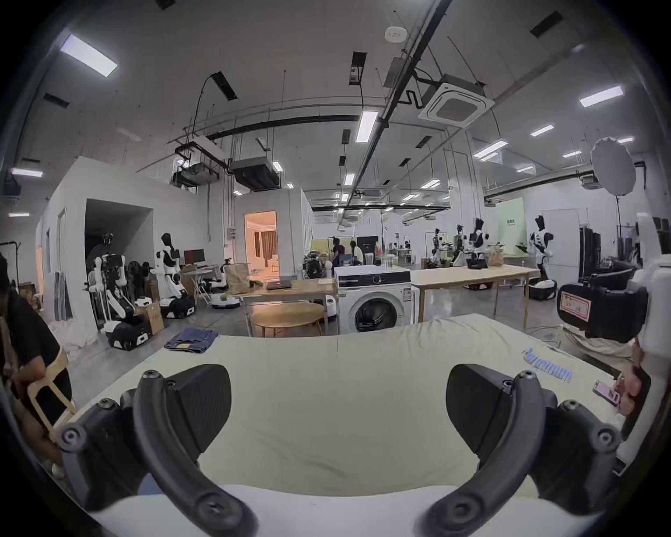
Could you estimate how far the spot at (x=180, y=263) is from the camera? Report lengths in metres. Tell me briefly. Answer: Roughly 4.24 m from the viewpoint.
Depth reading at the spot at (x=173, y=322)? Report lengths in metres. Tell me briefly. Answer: Estimated at 2.55 m.
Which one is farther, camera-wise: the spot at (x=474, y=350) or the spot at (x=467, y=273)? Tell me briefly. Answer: That would be the spot at (x=467, y=273).
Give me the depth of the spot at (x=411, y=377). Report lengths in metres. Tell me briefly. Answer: Somewhere near 0.63 m.
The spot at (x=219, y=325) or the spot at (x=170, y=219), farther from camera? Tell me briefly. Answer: I think the spot at (x=170, y=219).
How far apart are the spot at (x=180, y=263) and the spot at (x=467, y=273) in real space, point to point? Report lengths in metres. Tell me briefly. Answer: Straight line: 5.98 m.
